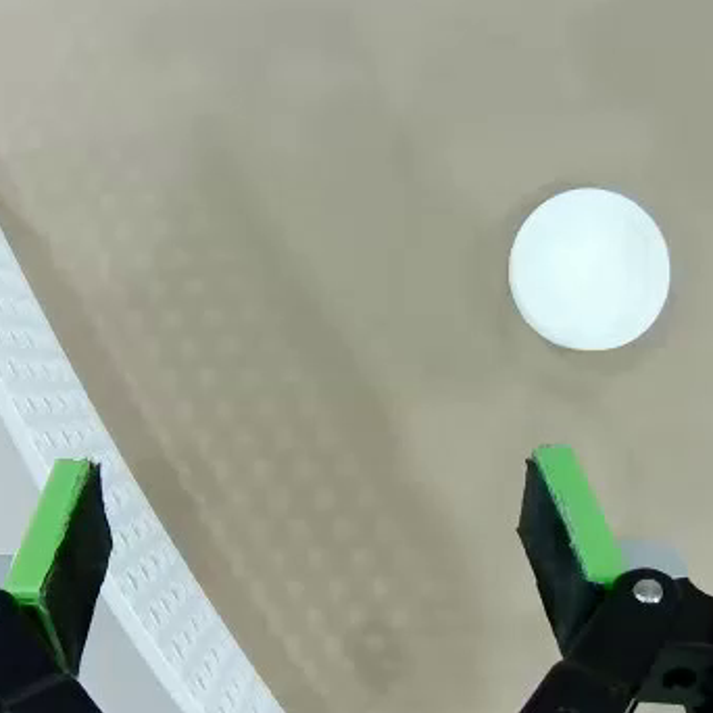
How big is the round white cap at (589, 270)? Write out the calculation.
Physical size ≈ 5.4 cm
Edges: (589, 188), (589, 351)
Size in pixels = 351 - 188 = 163 px
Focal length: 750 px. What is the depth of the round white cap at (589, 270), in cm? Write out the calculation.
Distance from the camera = focal length · physical size / size in pixels = 750 · 5.4 / 163 = 24.8 cm
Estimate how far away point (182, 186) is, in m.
0.265
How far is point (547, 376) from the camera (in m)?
0.245
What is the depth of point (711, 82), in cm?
25.2
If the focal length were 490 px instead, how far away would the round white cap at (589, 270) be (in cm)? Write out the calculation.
Distance from the camera = focal length · physical size / size in pixels = 490 · 5.4 / 163 = 16.2 cm
